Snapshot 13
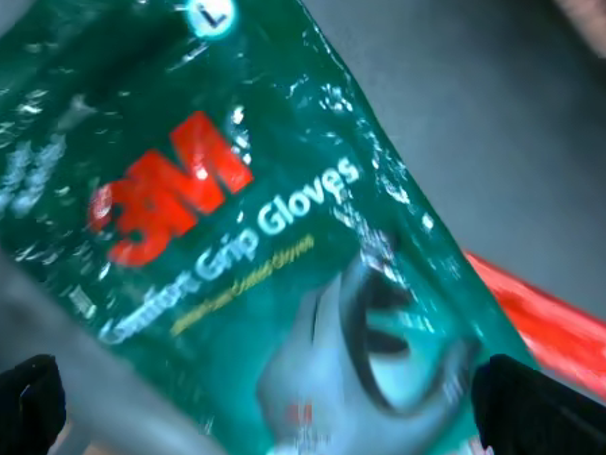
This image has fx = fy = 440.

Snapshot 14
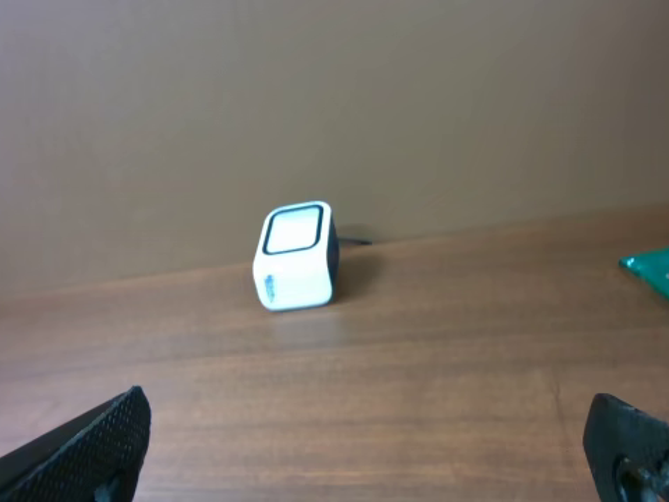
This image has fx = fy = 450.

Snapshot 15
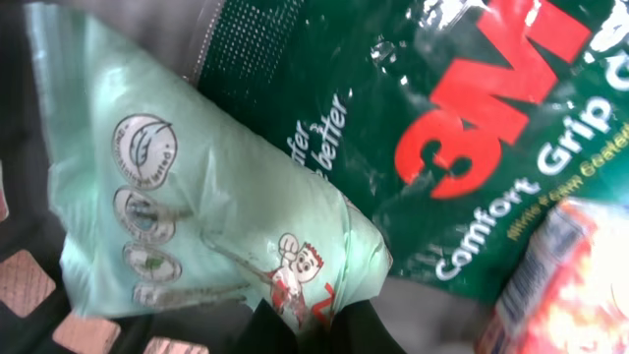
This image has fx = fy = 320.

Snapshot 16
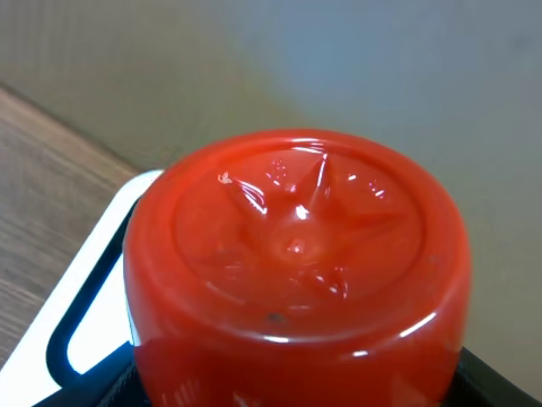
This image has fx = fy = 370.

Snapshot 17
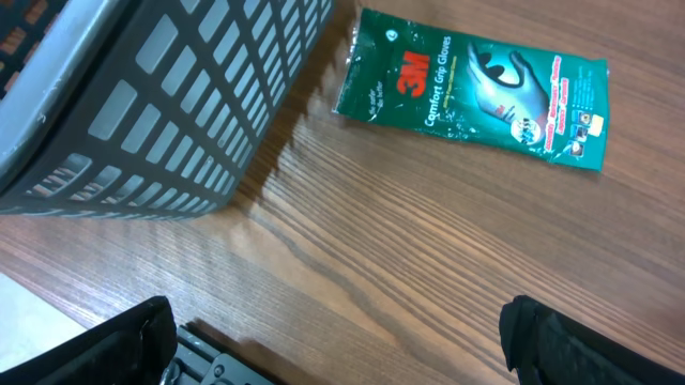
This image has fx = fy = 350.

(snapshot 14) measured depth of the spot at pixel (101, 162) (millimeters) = 675
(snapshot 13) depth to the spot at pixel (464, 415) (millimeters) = 193
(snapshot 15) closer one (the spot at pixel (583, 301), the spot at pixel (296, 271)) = spot at pixel (296, 271)
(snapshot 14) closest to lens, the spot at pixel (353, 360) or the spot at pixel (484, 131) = spot at pixel (353, 360)
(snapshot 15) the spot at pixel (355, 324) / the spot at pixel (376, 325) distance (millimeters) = 4
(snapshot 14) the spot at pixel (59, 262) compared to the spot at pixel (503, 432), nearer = spot at pixel (503, 432)
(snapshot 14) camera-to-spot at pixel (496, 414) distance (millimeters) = 323
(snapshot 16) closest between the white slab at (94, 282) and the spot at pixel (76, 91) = white slab at (94, 282)
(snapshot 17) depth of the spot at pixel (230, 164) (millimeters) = 313
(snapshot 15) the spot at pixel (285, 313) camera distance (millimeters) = 70
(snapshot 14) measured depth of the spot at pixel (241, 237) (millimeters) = 687
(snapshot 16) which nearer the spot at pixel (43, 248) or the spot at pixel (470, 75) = spot at pixel (470, 75)
